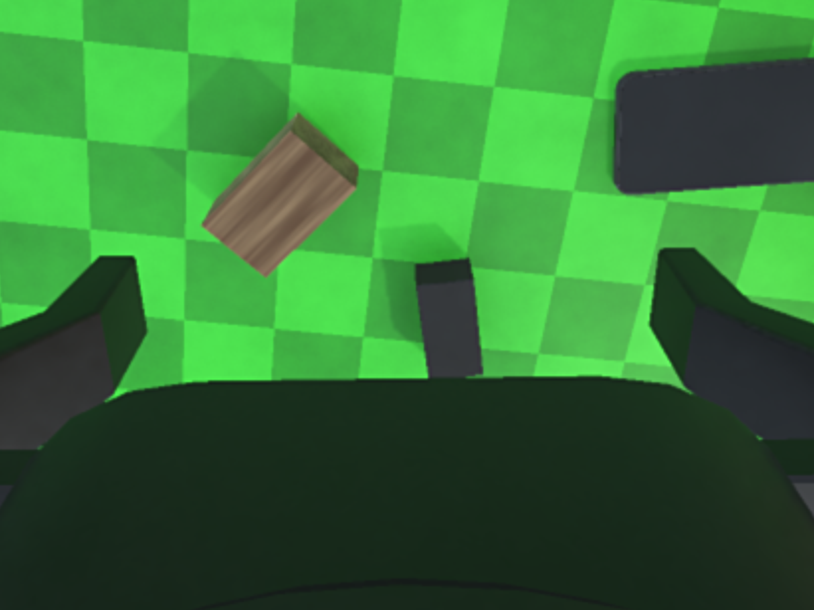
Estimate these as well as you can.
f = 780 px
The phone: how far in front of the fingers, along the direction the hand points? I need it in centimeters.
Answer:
31
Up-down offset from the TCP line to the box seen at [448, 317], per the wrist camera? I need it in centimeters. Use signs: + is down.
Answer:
18
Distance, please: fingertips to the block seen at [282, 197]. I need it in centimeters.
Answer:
30
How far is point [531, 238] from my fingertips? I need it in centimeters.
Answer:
35
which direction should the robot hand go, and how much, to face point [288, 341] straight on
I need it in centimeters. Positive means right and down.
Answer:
(-7, 21)
